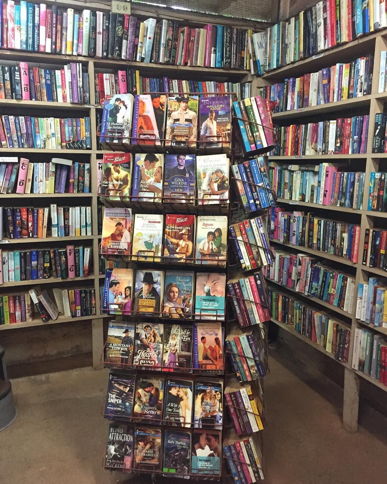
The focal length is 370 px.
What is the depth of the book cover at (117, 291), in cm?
162.3
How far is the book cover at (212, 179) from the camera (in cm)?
156.0
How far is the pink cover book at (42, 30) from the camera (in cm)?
237.7
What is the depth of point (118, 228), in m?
1.604
